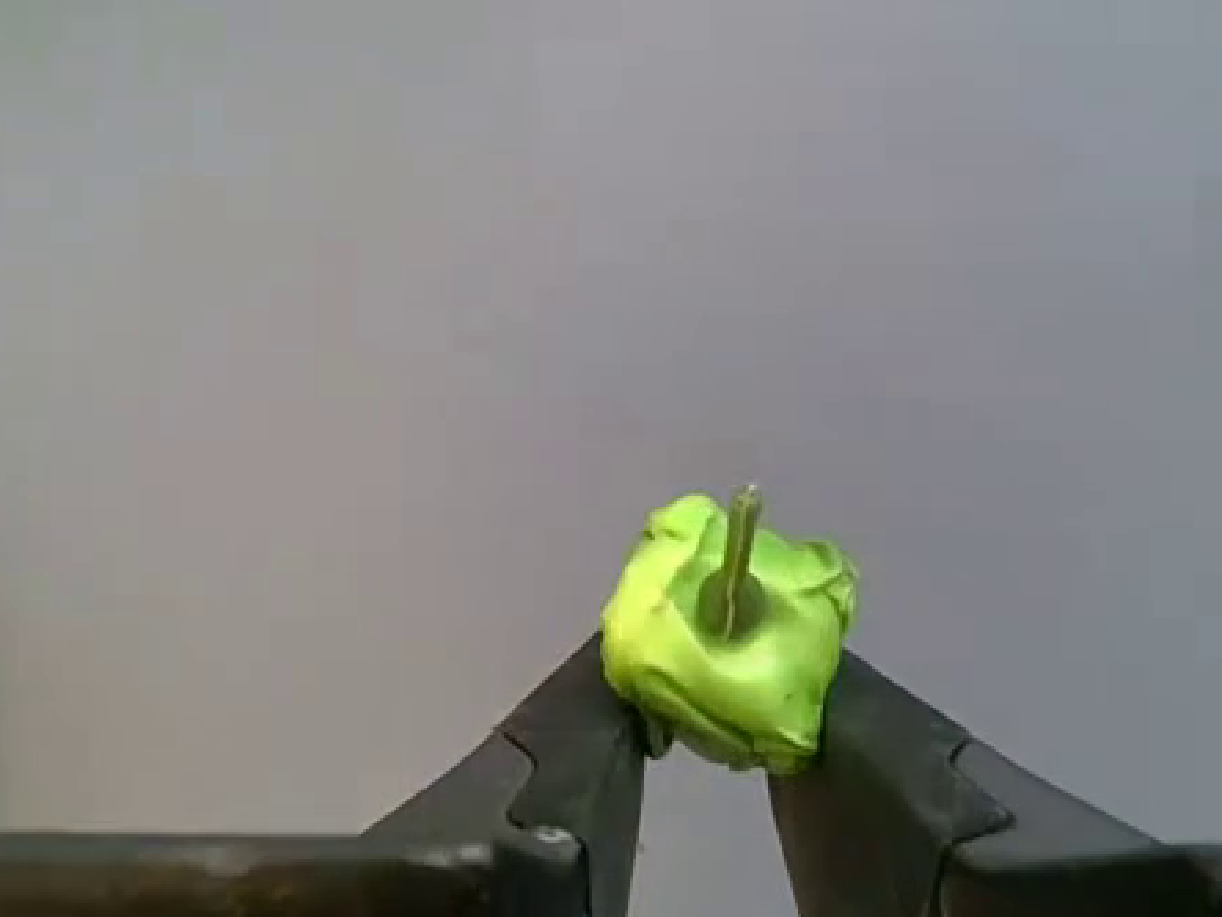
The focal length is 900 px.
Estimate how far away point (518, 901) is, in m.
0.036
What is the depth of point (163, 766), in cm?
20.6
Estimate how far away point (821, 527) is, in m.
0.179
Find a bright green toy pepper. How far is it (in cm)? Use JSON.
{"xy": [727, 615], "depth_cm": 8.1}
